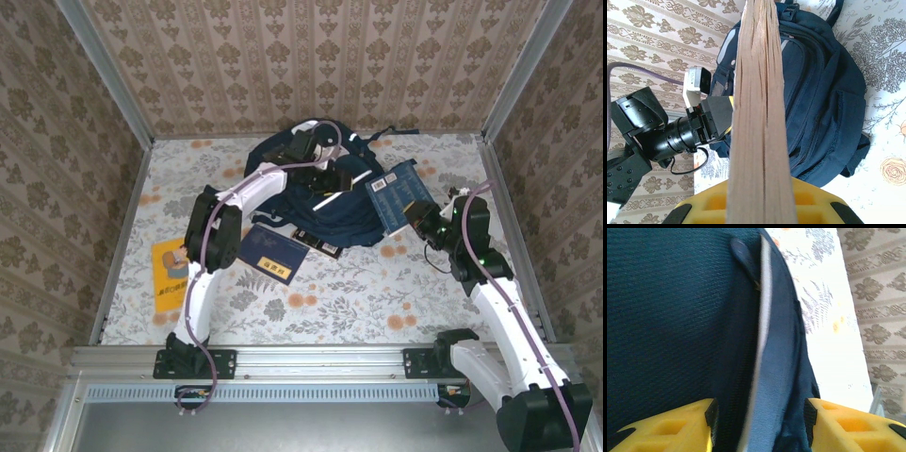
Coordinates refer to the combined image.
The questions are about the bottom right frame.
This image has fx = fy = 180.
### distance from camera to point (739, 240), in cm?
About 12.0 centimetres

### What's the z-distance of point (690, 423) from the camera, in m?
About 0.067 metres

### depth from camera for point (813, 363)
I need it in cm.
About 33.0 centimetres

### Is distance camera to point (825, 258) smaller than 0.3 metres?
Nope

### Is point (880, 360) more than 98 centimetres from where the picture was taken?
Nope

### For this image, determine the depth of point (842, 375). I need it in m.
About 0.417 metres

